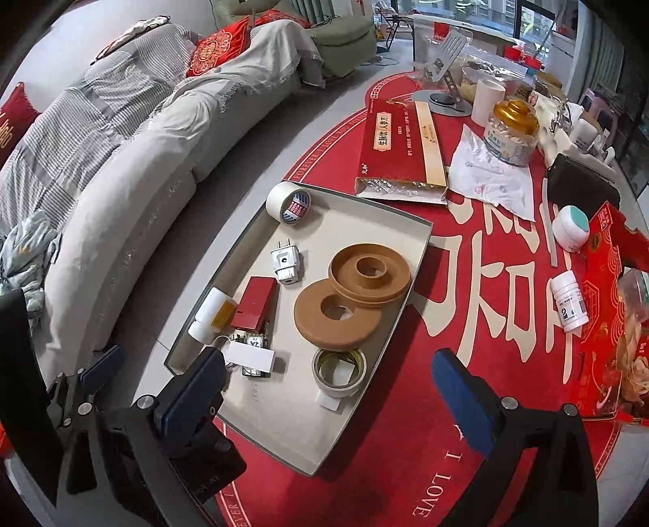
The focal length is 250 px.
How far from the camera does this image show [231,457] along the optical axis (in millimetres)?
86

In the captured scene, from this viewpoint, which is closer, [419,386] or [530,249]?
[419,386]

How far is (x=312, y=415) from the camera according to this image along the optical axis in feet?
0.732

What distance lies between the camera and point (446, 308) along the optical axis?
0.251 meters

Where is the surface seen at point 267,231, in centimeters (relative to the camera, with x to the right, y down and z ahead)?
(-7.9, -6.1, 31.9)

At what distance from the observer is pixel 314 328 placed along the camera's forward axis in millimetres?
218

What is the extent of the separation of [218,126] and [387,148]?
80.6 cm

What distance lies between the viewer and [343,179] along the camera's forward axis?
1.167 ft

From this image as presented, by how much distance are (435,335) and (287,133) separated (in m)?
1.280

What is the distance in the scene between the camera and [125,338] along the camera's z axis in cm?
80.4

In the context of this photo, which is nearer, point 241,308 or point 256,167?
point 241,308

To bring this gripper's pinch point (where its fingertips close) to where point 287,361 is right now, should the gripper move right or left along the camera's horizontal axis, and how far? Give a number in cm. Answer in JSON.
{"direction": "left", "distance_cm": 4.2}

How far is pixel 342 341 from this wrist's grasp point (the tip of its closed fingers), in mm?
82

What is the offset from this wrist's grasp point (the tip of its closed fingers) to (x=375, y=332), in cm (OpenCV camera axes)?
(4.2, 1.2, 8.6)

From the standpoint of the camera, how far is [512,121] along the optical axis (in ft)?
0.855

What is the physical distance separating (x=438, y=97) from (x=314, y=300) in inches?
21.70

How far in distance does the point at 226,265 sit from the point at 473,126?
0.530 m

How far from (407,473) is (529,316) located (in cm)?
22.3

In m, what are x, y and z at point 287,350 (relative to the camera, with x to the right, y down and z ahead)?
(-0.042, 0.077, 0.254)

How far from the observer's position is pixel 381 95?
0.615 meters

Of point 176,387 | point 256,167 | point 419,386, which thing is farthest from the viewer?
point 256,167

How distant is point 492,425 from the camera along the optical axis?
55 millimetres

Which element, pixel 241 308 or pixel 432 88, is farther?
pixel 432 88

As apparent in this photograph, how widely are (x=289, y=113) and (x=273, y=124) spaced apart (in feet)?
0.479

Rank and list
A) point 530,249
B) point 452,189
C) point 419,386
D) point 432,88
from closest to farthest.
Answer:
point 419,386 < point 530,249 < point 452,189 < point 432,88

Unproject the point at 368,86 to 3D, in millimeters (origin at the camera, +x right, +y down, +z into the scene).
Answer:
(283, -1330, 1357)

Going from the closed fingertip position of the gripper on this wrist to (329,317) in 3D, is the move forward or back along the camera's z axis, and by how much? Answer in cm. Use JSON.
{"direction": "forward", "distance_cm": 11.4}
